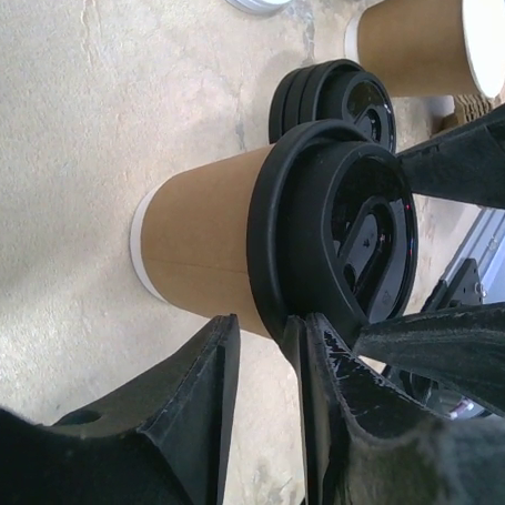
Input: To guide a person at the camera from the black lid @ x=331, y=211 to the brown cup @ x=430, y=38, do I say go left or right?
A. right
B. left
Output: A. right
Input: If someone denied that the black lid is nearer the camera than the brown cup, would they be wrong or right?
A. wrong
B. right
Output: A. wrong
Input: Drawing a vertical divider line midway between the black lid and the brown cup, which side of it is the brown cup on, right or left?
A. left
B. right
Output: B. right
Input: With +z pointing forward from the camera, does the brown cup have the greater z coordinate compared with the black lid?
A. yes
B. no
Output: A. yes
